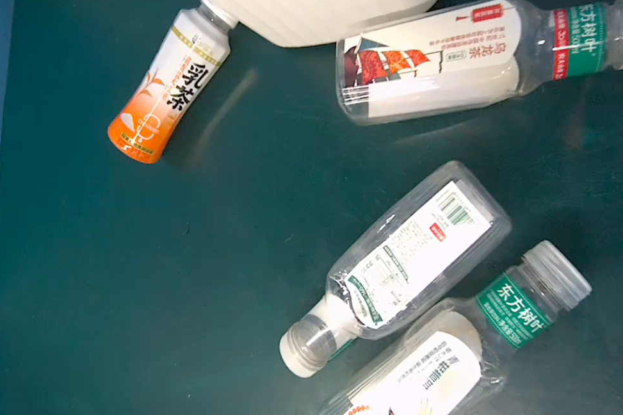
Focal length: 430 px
Question: Which direction, right or left, gets the white printed label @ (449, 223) over to the orange-and-white bottle?
Answer: Left.

Question: Is the white printed label wider than 2 cm across?
Answer: Yes.

Question: In this photo, which way must the orange-and-white bottle travel vertically to reach the white printed label: up or down?
Answer: Down.

Question: Seen from the camera, does the orange-and-white bottle appear closer or farther than the white printed label?
Answer: Farther.

